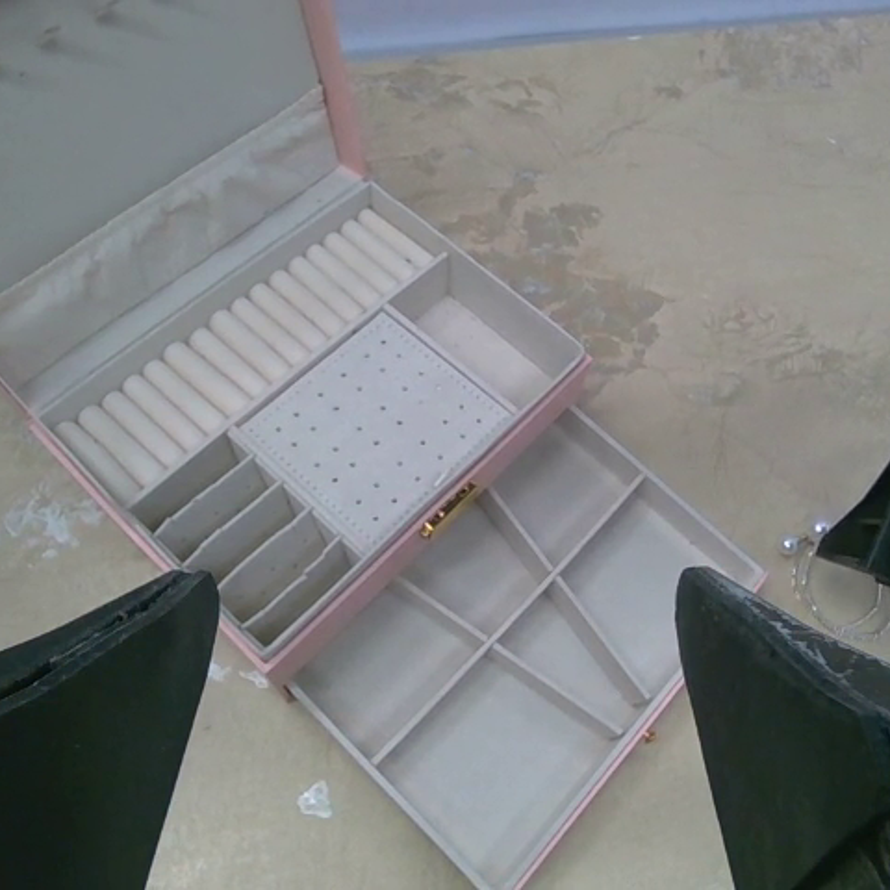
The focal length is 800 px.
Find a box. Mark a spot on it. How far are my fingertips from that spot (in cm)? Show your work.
Where the fingertips would meet: pixel (442, 587), depth ~ 14.8 cm
Box: pixel (295, 388), depth ~ 40.6 cm
Ahead = object depth - fingertip depth = 40.6 - 14.8 = 25.8 cm
Right of the fingertips ~ -8.8 cm
Down from the fingertips ~ -5.8 cm
Straight-line distance = sqrt(ahead**2 + right**2 + down**2) = sqrt(25.8**2 + (-8.8)**2 + (-5.8)**2) = 27.9 cm
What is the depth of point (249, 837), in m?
0.379
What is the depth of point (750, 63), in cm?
67.0
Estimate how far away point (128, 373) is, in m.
0.405
